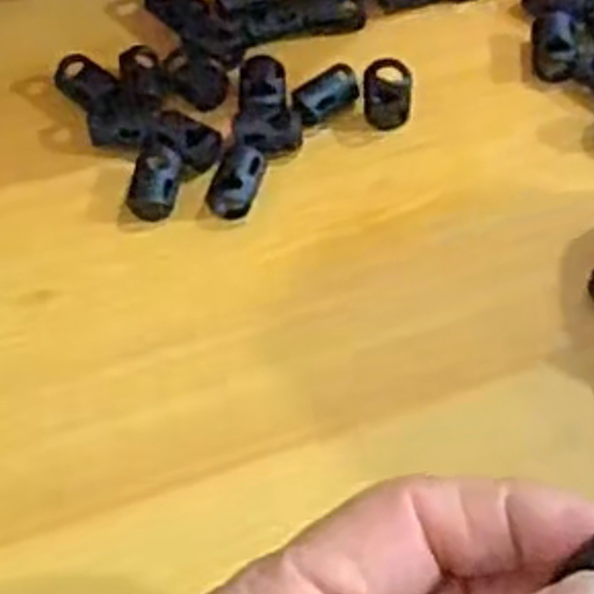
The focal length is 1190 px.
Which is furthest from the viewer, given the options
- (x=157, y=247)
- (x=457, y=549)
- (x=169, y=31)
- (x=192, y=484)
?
(x=169, y=31)

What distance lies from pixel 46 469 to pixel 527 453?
12.0 cm

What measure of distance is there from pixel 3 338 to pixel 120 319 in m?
0.031

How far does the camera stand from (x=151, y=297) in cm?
31.8

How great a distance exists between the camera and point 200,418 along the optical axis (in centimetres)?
30.1

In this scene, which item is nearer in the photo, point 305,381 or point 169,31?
point 305,381

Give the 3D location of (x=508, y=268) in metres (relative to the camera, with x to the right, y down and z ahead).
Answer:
(0.058, -0.008, 0.327)

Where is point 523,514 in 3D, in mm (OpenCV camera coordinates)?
(42, 41, 223)

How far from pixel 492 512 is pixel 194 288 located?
0.124m

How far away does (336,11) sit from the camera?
0.372 m

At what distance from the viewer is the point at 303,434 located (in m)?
0.304

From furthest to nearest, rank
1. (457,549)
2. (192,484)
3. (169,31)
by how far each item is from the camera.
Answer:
(169,31) > (192,484) > (457,549)

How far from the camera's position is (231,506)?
0.965 feet

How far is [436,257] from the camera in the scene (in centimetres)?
33.0

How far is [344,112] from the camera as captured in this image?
0.354m

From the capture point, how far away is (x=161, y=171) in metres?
0.337

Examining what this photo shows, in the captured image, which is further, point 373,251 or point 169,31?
point 169,31

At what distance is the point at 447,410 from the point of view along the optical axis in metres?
0.308

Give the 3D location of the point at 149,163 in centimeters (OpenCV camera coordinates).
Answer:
(-4.3, -3.8, 34.2)

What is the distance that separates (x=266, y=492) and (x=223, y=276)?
0.062 meters

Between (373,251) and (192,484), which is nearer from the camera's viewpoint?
(192,484)

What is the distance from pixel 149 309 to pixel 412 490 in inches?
4.44

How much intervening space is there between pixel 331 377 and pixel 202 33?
122 mm
